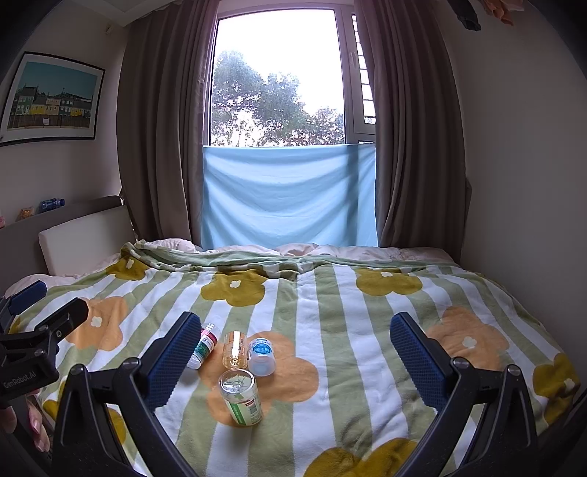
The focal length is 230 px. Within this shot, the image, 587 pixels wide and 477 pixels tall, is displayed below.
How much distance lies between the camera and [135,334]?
523 mm

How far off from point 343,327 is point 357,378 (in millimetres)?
191

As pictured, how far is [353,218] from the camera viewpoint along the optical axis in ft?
4.41

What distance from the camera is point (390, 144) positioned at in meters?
1.03

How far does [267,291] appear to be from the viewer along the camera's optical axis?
2.552 ft

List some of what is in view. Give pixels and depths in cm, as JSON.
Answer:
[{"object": "red-labelled cup", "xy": [205, 347], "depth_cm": 46.2}, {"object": "blue-labelled cup", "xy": [261, 357], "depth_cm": 43.2}, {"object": "amber cup", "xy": [234, 348], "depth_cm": 46.4}]

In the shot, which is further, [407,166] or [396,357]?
[407,166]

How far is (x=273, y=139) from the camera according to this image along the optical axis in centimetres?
125.0

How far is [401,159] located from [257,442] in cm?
125.8

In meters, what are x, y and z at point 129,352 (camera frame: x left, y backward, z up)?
(0.452, -0.453, -0.278)

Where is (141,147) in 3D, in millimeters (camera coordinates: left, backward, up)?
(930, -1035, 633)

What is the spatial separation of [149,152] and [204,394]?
4.193 feet

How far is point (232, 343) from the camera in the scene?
1.553 feet

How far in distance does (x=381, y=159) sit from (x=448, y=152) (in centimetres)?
45.0

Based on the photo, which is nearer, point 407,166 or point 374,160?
point 407,166

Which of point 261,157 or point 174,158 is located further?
point 261,157

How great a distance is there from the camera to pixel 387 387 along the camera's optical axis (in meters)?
0.38

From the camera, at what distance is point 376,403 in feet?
1.13
